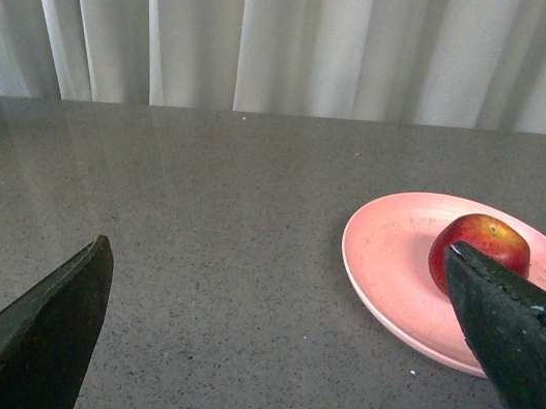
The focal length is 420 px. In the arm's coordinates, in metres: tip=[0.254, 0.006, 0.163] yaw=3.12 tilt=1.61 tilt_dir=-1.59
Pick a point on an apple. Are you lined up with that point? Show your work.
Apple: pixel (482, 232)
Where the gripper would land if lowered straight down: below the image
Gap right in the image ≈ 0.213 m
Gap up in the image ≈ 0.213 m
Image right, in the arm's axes = (cos(yaw), sin(yaw)) = (cos(3.12), sin(3.12)) = (-1.000, 0.022)
Image up, in the arm's axes = (-sin(yaw), cos(yaw)) = (-0.022, -1.000)
Move = gap right * image right + gap up * image up = 0.213 * (-1.000, 0.022) + 0.213 * (-0.022, -1.000) = (-0.218, -0.208) m
New position = tip + move = (0.254, 0.006) + (-0.218, -0.208) = (0.036, -0.202) m
Distance to move = sqrt((-0.218)^2 + (-0.208)^2) = 0.301 m
Lined up (within 0.02 m)? 0.301 >= 0.02, so no
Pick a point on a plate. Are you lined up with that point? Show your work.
Plate: pixel (390, 235)
Where the gripper would land if lowered straight down: below the image
Gap right in the image ≈ 0.171 m
Gap up in the image ≈ 0.294 m
Image right, in the arm's axes = (cos(yaw), sin(yaw)) = (cos(3.12), sin(3.12)) = (-1.000, 0.022)
Image up, in the arm's axes = (-sin(yaw), cos(yaw)) = (-0.022, -1.000)
Move = gap right * image right + gap up * image up = 0.171 * (-1.000, 0.022) + 0.294 * (-0.022, -1.000) = (-0.177, -0.290) m
New position = tip + move = (0.254, 0.006) + (-0.177, -0.290) = (0.077, -0.284) m
Distance to move = sqrt((-0.177)^2 + (-0.290)^2) = 0.340 m
Lined up (within 0.02 m)? 0.340 >= 0.02, so no
